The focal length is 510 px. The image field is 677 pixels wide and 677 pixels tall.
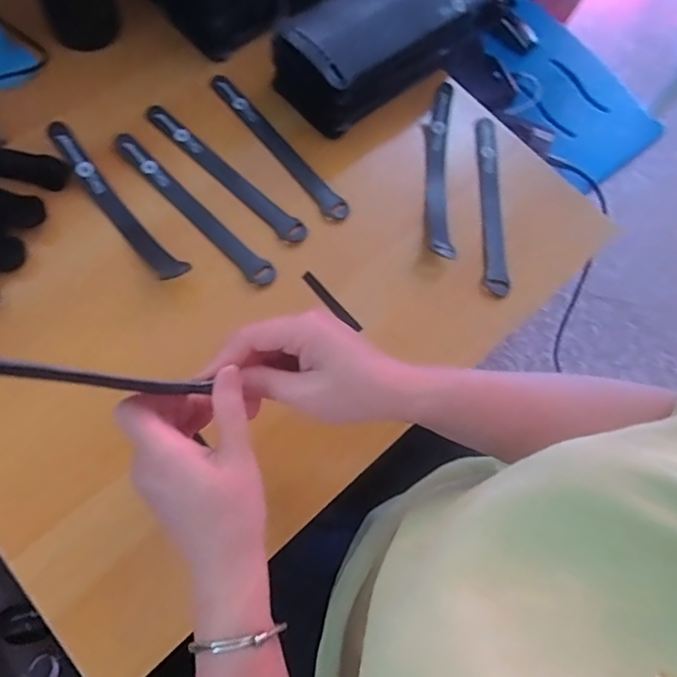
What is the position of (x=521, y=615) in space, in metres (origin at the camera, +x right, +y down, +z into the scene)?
(0.074, 0.114, 0.220)

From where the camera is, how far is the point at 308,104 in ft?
1.629

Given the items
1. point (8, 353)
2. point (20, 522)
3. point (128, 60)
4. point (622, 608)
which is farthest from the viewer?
point (128, 60)

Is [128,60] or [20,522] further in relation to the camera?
[128,60]

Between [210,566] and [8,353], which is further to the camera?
[8,353]

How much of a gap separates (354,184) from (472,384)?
0.242m

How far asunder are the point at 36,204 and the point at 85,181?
0.153 ft

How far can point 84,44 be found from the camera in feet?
1.648

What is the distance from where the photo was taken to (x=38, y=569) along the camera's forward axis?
0.351 m

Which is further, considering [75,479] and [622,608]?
[75,479]

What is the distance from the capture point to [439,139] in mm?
535

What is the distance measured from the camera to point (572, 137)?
2.354 feet

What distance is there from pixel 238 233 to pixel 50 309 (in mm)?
176

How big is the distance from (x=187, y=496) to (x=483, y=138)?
47.7 centimetres

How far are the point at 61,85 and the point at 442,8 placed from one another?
0.383 m

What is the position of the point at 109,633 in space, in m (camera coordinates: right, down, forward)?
(-0.162, 0.208, 0.350)

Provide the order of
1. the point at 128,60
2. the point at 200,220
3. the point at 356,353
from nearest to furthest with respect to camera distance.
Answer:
the point at 356,353
the point at 200,220
the point at 128,60

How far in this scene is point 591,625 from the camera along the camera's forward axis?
8.43 inches

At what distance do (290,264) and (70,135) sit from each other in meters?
0.226

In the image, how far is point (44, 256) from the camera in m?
0.433

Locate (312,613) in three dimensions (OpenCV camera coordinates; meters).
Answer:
(-0.024, 0.236, 0.442)

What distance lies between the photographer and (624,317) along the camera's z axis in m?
1.229

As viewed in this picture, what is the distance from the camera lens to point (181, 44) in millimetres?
528
